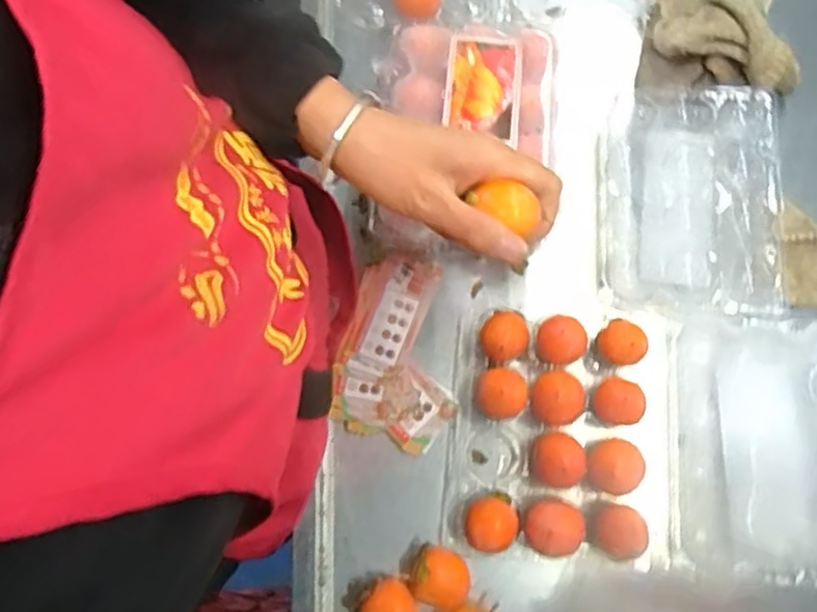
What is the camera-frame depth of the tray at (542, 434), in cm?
56.9
